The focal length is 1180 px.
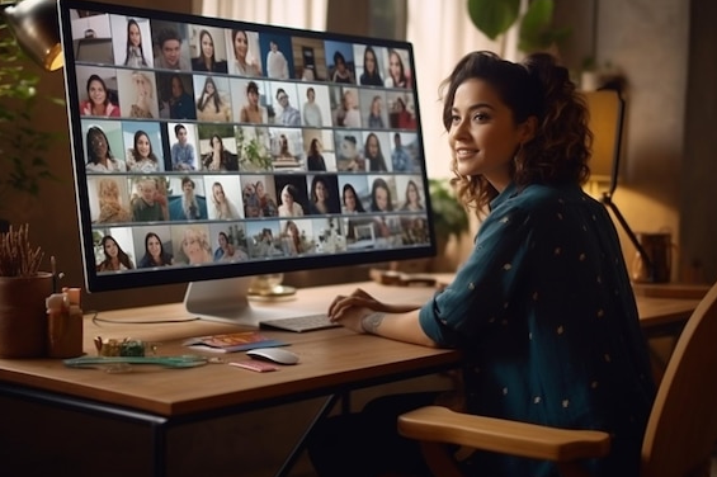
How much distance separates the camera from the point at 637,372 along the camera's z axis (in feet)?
7.30

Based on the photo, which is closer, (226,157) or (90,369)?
(90,369)

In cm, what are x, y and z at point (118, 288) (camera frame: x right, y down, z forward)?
(-46, 10, 226)

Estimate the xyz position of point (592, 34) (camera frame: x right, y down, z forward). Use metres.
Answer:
(0.99, -0.87, 5.01)

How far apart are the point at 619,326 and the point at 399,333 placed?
44 cm

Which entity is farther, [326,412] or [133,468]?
[133,468]

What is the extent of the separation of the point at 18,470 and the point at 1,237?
3.76 ft

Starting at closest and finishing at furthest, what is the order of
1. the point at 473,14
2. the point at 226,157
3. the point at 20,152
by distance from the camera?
the point at 226,157 < the point at 20,152 < the point at 473,14

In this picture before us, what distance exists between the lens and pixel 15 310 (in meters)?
2.08

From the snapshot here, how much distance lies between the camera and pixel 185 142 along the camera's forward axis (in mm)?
2414

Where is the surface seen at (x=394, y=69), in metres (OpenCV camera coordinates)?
(0.09, -0.42, 2.95)

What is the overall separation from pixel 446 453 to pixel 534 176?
0.60 metres

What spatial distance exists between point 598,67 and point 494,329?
3.00 metres

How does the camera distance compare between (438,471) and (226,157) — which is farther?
(226,157)

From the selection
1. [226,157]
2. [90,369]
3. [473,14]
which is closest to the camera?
[90,369]

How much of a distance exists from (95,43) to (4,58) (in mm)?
610

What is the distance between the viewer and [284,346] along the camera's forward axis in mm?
2288

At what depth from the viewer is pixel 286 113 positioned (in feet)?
8.69

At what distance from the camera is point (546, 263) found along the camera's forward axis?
215cm

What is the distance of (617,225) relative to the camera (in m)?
4.92

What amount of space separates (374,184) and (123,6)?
820mm

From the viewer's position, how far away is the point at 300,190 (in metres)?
2.68

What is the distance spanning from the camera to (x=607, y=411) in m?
2.09
